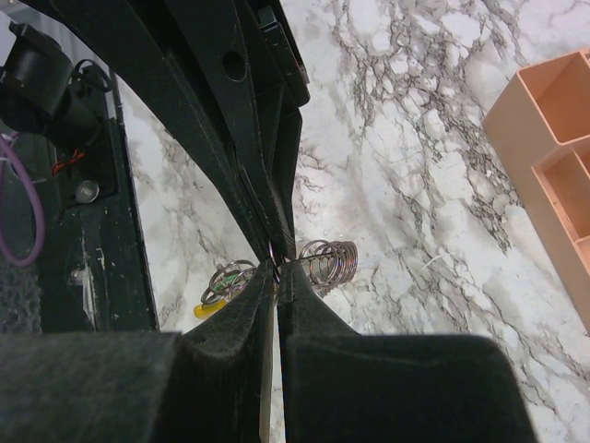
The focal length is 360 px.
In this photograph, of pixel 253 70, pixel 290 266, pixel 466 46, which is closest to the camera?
pixel 290 266

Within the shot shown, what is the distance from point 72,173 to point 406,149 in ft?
1.345

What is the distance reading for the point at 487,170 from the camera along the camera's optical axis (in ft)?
1.323

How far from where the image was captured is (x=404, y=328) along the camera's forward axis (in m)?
0.367

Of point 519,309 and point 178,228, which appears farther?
point 178,228

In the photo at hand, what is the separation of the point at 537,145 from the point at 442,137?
0.341 ft

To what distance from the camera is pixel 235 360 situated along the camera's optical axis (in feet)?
0.139

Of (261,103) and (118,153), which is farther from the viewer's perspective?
(118,153)

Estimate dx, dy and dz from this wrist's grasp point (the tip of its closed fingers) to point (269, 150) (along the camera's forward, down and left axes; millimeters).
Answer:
(5, -49, 5)

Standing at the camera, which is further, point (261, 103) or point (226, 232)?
point (226, 232)

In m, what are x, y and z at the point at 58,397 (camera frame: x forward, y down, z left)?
(0.030, 0.015, 0.020)

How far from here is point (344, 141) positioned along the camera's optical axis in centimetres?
43.1

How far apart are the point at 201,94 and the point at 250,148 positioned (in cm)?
2.6

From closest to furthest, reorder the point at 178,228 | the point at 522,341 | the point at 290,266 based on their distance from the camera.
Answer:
1. the point at 290,266
2. the point at 522,341
3. the point at 178,228

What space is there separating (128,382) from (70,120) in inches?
18.81

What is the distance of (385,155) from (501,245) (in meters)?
0.157

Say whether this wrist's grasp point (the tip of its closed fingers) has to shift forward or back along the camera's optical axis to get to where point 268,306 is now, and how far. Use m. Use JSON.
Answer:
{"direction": "back", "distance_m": 0.049}

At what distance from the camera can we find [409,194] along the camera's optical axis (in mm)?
405

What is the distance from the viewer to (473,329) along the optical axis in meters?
0.360

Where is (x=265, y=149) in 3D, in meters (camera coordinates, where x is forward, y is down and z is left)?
(0.154, -0.031, 0.013)

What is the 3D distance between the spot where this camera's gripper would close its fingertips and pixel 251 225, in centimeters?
2.1

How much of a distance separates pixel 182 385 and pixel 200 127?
11.8 cm

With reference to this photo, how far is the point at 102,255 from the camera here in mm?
424

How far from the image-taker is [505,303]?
1.192ft

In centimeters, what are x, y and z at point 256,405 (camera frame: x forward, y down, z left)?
(6.4, 3.2, 0.7)

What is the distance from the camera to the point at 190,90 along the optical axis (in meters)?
0.130

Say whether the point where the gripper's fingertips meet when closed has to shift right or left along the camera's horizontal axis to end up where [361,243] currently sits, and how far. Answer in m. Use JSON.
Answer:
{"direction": "right", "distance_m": 0.078}
